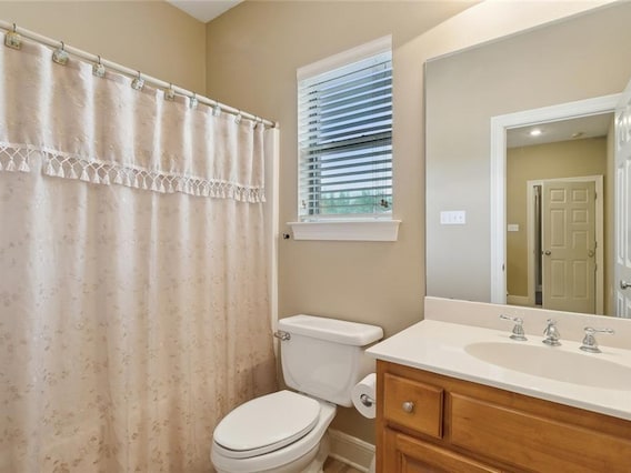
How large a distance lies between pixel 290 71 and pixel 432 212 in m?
1.16

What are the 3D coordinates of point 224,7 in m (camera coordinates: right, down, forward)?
(-0.58, -1.47, 2.26)

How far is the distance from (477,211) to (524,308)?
0.41 metres

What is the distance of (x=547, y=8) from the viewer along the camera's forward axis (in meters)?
1.27

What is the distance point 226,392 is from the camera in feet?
5.89

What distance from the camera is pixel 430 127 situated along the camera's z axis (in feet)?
4.99

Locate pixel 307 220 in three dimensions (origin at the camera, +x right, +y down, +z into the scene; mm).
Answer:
(-46, -91, 1980)

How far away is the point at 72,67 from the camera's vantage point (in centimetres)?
127

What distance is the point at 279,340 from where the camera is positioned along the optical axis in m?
1.95

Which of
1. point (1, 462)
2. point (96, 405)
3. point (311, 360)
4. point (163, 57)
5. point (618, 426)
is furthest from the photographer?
point (163, 57)

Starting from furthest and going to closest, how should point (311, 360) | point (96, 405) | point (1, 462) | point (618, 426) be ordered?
point (311, 360)
point (96, 405)
point (1, 462)
point (618, 426)

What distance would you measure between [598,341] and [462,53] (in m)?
1.19

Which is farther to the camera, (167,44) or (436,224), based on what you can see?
(167,44)

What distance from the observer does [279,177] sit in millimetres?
2054

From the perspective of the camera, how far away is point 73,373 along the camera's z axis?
1.30m

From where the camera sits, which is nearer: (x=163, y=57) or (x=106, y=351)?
(x=106, y=351)

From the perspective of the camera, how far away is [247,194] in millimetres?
1913

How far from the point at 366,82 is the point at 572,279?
1252 millimetres

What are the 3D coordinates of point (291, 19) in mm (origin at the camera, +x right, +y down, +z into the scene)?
(-134, -1222, 1977)

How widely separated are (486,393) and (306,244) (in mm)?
1197

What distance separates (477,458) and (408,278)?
2.49ft

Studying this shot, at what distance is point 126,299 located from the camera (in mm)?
1418
